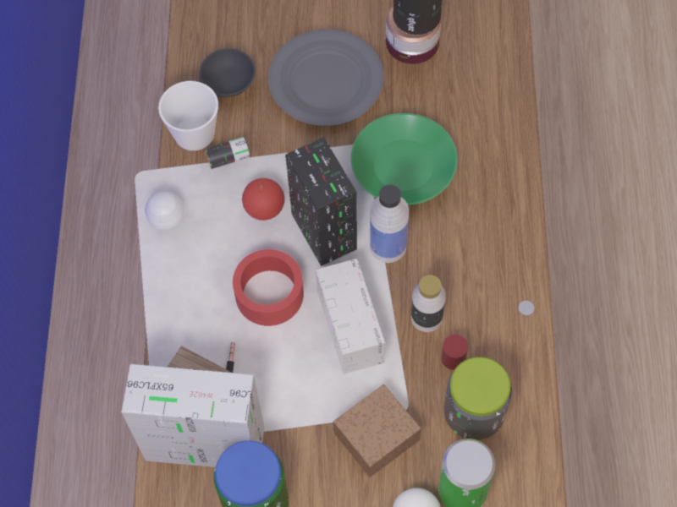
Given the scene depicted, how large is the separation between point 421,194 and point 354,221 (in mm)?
153

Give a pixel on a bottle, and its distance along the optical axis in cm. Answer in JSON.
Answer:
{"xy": [388, 225], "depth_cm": 181.7}

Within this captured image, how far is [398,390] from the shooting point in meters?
1.83

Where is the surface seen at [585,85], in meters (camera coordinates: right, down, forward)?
(0.546, -0.372, 2.910)

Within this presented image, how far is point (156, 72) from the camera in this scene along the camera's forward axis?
294.7cm

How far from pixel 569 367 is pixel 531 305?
77.0 centimetres

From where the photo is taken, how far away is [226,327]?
187.8 cm

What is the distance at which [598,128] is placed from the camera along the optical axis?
2861 mm

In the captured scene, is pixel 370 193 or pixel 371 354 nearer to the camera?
pixel 371 354

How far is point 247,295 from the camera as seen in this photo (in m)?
1.90

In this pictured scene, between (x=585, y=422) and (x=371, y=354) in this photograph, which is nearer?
(x=371, y=354)

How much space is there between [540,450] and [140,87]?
4.888 ft

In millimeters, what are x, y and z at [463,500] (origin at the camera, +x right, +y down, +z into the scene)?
(161, 319, 1695)

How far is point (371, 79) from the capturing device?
6.721ft

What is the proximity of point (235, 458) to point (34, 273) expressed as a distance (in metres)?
1.05

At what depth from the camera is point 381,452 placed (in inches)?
68.45

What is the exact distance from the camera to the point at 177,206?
1914 mm

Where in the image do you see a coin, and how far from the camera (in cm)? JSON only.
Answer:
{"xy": [526, 308], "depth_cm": 188.2}

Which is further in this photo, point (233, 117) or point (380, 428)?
point (233, 117)
